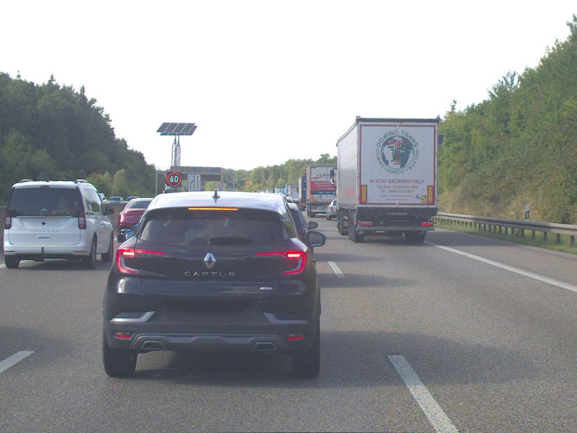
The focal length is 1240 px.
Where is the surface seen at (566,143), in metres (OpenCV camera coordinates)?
(15.43, -4.01, 68.42)

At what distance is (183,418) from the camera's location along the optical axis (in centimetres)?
854

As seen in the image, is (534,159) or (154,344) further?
(534,159)

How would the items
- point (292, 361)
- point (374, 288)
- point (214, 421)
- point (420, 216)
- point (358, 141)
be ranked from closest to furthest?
point (214, 421), point (292, 361), point (374, 288), point (358, 141), point (420, 216)

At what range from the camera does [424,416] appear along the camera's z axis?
8.51 meters

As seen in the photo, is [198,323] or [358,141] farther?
[358,141]

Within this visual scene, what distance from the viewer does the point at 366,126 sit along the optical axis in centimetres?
3856

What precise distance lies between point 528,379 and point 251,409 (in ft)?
9.12

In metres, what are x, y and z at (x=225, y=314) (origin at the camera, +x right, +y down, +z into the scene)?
(-0.49, 0.75, 9.57)

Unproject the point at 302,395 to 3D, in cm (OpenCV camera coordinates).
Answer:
(11, 138, 959)

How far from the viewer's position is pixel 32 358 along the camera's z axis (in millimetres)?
11581

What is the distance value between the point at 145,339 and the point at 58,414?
1.05 metres

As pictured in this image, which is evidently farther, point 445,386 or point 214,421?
point 445,386

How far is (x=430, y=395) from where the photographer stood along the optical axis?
9.61 m

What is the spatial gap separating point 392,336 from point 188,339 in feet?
15.2

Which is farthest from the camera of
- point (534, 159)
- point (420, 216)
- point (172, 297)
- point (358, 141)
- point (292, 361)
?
point (534, 159)

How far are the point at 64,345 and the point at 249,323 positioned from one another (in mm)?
3637

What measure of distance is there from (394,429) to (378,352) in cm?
408

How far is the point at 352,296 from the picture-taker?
1903cm

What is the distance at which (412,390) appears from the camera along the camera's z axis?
9.81m

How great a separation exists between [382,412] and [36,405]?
2.55 m

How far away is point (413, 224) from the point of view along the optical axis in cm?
3860

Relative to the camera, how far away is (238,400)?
9173mm
